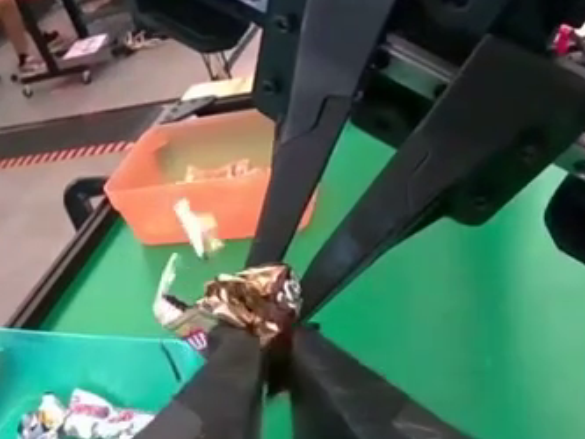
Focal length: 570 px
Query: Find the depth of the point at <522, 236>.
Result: 42.2 centimetres
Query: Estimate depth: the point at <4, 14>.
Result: 436.0 centimetres
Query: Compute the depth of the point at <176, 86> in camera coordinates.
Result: 340.7 centimetres
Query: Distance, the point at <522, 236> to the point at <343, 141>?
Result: 22.6 centimetres
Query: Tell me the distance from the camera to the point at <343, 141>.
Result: 59.7 centimetres
